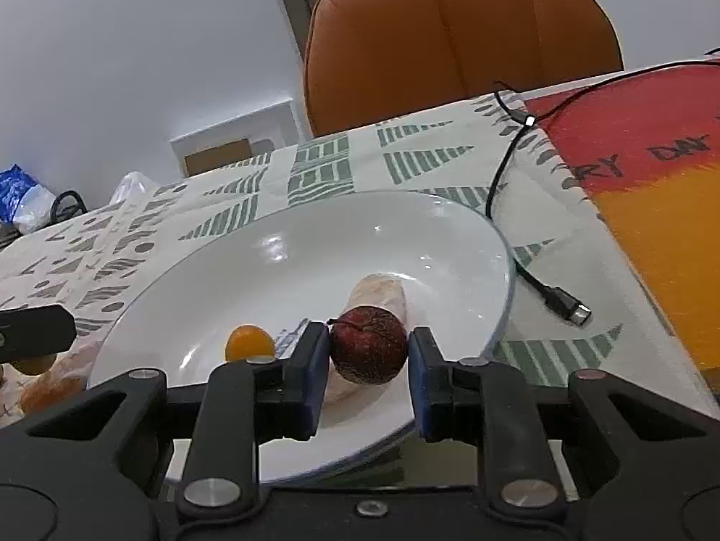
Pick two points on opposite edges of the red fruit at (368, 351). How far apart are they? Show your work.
True size: about 2.0 cm
Endpoints: (368, 306), (368, 383)
Apparent size = 383 - 306 = 77 px
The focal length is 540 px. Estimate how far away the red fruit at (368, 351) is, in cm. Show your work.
Distance = focal length * true size / apparent size = 540 * 2.0 / 77 = 14.0 cm
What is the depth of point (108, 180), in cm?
188.4
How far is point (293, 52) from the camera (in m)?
1.718
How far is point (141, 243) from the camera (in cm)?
45.9
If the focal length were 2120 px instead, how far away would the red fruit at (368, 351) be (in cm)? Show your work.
Distance = focal length * true size / apparent size = 2120 * 2.0 / 77 = 55.1 cm
